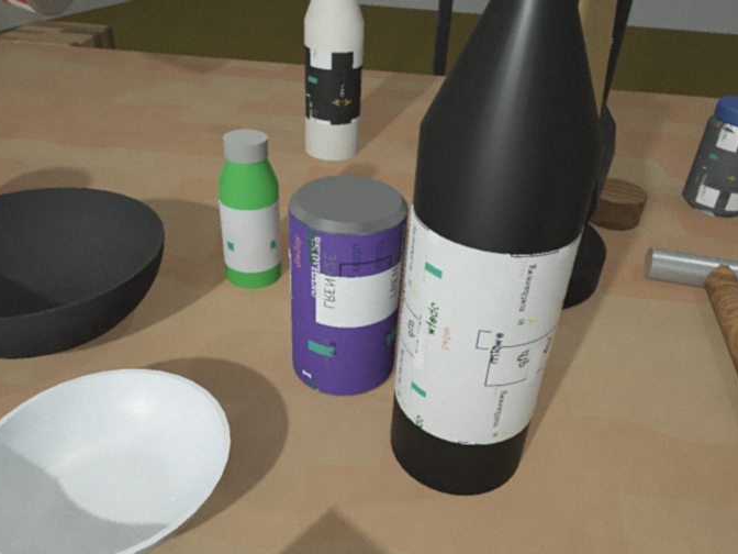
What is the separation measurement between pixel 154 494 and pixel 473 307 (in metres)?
0.189

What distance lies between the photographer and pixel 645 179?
68.8 centimetres

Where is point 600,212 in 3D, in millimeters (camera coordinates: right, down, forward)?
(218, -60, 582)

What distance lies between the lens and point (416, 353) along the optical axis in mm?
297

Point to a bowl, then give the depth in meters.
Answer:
[94,466], 0.332 meters

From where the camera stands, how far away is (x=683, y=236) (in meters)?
0.582

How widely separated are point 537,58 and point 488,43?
0.063 ft

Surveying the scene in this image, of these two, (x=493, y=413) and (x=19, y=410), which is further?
(x=19, y=410)

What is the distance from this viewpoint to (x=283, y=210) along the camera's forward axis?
58.6cm

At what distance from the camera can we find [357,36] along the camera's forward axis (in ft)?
2.057

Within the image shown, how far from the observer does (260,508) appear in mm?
320

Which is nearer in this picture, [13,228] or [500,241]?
[500,241]

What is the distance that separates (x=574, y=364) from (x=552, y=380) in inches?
1.02

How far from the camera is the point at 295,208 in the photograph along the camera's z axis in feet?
1.096

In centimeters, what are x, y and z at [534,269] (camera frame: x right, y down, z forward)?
(6.7, -0.3, 25.3)

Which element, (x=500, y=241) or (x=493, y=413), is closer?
(x=500, y=241)

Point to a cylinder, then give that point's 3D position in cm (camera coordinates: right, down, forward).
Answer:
(619,206), at (23.1, -6.5, 57.0)

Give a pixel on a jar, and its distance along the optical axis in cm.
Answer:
[733,156], 58.3 cm

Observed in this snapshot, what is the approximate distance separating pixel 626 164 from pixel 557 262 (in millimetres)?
532

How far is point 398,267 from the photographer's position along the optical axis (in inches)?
13.81

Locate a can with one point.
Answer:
[345,281]
